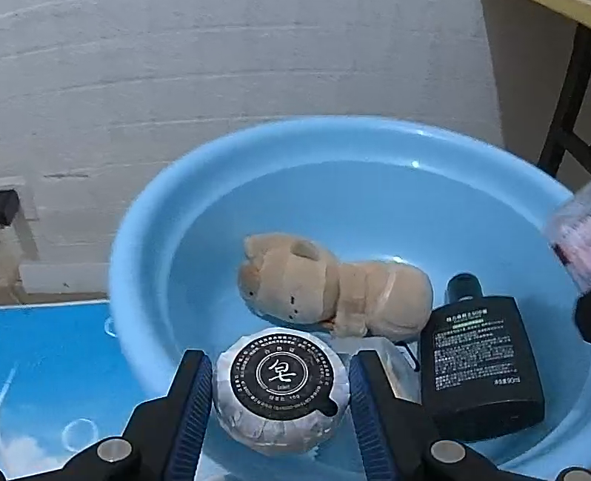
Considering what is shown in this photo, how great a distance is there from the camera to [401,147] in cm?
29.4

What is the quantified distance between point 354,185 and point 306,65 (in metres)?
0.438

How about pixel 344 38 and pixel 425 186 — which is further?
pixel 344 38

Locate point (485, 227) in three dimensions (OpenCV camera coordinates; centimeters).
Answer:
(12.3, -0.8, 27.6)

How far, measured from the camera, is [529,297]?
0.246m

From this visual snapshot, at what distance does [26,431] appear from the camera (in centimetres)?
20.4

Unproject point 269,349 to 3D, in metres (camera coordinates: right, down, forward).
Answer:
(-0.007, 0.030, 0.124)

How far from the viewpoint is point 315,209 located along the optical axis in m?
0.297

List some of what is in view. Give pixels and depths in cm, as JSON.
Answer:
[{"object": "tan plush toy", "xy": [335, 286], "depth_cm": 24.2}, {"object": "blue basin", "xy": [156, 226], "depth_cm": 20.9}, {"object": "black label", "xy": [278, 399], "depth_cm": 11.3}, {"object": "black bottle", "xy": [483, 370], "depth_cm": 20.1}]

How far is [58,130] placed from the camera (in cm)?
68.1

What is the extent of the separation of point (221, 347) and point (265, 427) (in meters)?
0.130

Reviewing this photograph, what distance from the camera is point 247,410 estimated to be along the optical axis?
0.111m

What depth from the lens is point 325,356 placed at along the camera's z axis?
123 millimetres

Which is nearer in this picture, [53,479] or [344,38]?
[53,479]

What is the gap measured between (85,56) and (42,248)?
1.400 feet

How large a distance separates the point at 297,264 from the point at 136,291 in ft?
0.328

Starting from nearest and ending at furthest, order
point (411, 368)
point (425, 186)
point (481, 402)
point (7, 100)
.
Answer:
point (481, 402), point (411, 368), point (425, 186), point (7, 100)

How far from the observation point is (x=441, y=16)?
2.061ft
